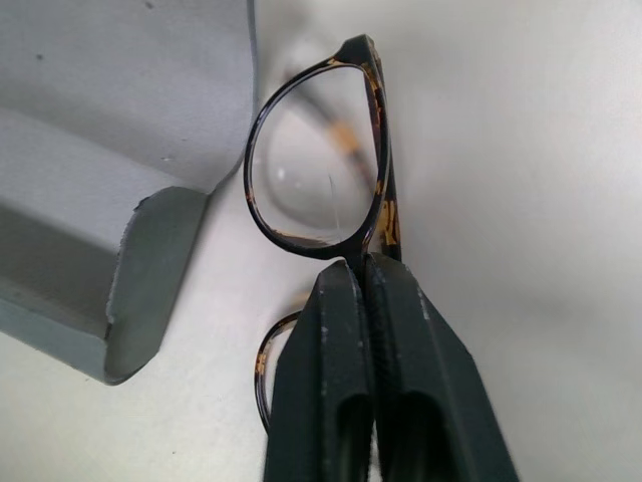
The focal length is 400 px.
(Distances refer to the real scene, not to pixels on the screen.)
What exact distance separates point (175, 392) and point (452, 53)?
0.479ft

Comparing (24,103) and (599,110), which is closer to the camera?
(599,110)

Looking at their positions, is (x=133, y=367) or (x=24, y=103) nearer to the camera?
(x=133, y=367)

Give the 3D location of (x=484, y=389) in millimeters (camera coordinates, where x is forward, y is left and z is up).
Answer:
(61, -25, -23)

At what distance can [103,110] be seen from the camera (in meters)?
0.154

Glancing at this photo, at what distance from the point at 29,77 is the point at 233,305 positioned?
0.417 feet

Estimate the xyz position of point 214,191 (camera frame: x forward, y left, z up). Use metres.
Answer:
(0.139, 0.036, 0.017)

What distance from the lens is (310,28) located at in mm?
138

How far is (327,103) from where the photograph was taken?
131 millimetres

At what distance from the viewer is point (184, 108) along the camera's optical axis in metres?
0.146

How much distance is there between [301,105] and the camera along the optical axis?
134 mm

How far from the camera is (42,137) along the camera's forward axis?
0.157m

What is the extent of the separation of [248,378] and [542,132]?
0.400 ft

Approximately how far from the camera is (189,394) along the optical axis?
0.135 m

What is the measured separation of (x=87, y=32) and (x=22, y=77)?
1.30 inches

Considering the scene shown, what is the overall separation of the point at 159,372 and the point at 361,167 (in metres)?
0.098

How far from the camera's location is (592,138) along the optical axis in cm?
12.1

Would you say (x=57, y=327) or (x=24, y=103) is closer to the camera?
(x=57, y=327)

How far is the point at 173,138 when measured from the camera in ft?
0.478

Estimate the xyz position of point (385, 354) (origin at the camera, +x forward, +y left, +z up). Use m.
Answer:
(0.063, -0.011, -0.018)

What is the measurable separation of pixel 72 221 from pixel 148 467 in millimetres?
93
